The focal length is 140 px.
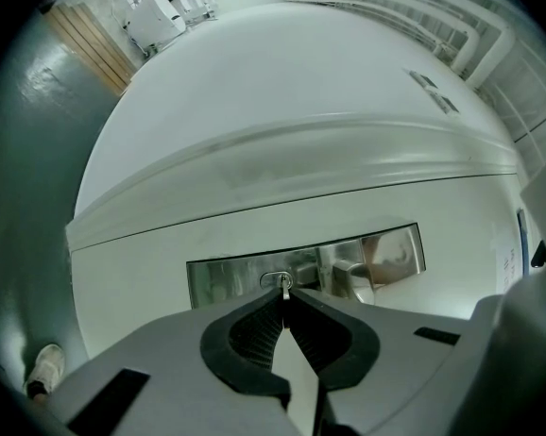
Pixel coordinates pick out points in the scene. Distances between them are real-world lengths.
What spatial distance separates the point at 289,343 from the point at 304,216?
6.20 inches

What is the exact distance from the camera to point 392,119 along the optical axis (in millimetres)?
152

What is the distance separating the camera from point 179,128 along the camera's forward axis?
0.724 feet

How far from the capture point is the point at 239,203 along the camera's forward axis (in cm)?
18.5

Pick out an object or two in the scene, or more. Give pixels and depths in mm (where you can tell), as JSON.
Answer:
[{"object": "small metal key", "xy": [282, 284]}, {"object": "lock plate", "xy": [228, 276], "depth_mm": 163}, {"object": "door handle", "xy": [348, 275], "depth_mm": 99}]

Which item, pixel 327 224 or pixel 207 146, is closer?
pixel 327 224

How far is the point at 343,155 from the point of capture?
166mm

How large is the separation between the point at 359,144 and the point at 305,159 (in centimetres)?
7.9

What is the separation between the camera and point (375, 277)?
0.451 feet

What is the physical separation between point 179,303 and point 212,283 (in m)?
0.07

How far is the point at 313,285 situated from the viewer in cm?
14.3

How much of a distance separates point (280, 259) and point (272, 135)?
15.9 cm

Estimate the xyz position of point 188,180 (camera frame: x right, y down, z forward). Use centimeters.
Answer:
(-12.5, -5.5, 19.4)

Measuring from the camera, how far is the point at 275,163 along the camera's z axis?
17.7 centimetres

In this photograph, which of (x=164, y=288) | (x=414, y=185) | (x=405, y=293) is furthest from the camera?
(x=164, y=288)

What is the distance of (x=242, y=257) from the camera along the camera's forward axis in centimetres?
16.8

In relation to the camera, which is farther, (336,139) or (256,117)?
(256,117)

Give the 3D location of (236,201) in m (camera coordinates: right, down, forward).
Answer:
(-0.048, -0.022, 0.186)
